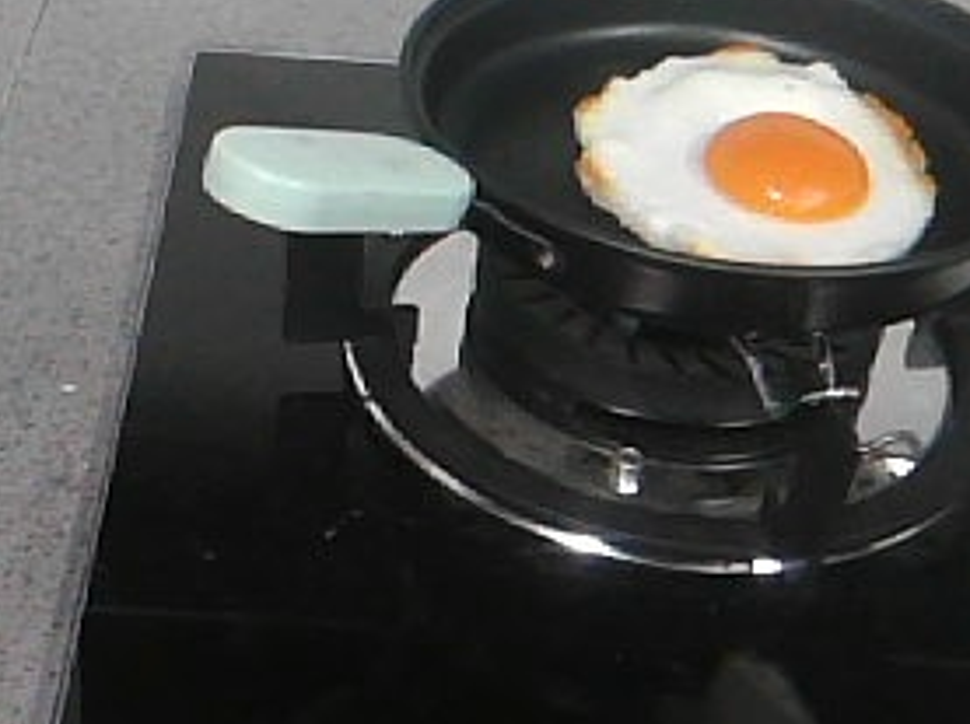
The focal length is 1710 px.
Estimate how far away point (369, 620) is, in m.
0.402
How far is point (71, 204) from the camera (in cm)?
54.2
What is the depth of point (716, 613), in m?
0.407
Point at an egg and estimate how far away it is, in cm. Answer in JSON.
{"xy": [740, 155], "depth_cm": 42.6}
